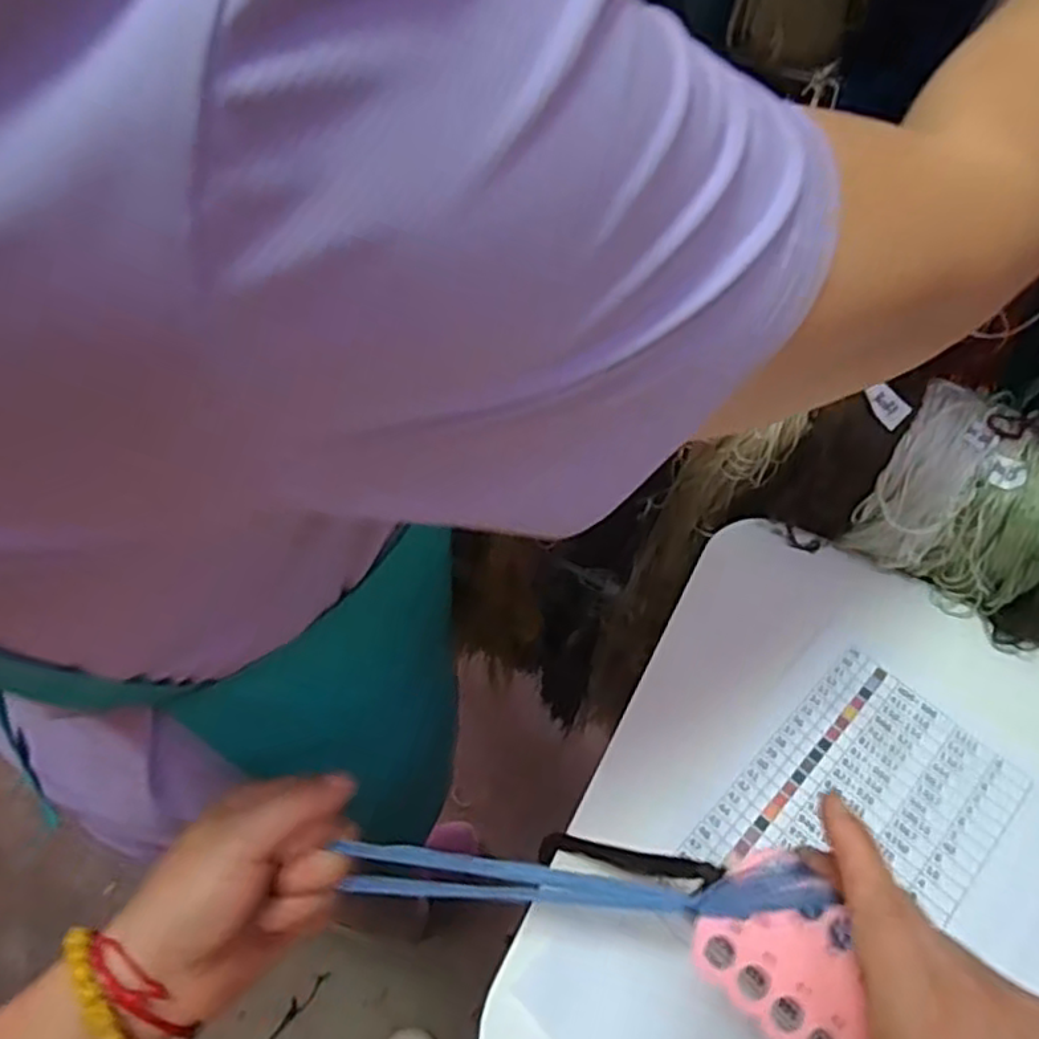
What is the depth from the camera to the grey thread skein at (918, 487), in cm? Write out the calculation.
Edge pixels: (978, 392), (877, 564)
Actual span across the line of sight ≈ 12.1 cm
Span in the image = √((978 − 877)² + (564 − 392)²) = 199 px
Focal length ≈ 790 px
Distance = focal length × actual span ÷ span in the image = 790 × 12.1 ÷ 199 = 48.0 cm
